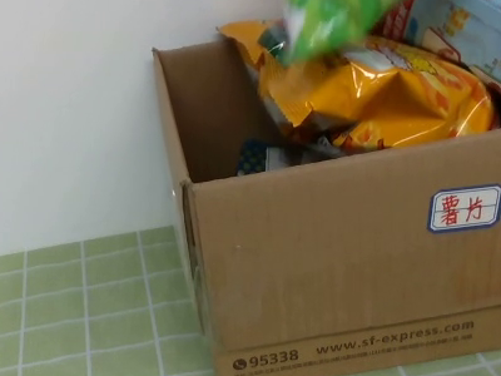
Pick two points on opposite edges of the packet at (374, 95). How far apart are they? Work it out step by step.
Actual span ≈ 14.7 cm
Opposite edges: (258, 79), (494, 112)
Span in pixels = √((494 - 258)² + (112 - 79)²) = 238 px
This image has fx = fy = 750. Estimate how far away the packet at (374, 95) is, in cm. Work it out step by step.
Distance = focal length × actual span / span in pixels = 750 × 14.7 / 238 = 46.3 cm
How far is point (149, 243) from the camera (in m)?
0.664
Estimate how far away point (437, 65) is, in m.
0.468
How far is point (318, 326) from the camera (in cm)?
45.5
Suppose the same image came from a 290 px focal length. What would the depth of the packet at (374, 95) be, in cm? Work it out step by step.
Distance = focal length × actual span / span in pixels = 290 × 14.7 / 238 = 17.9 cm
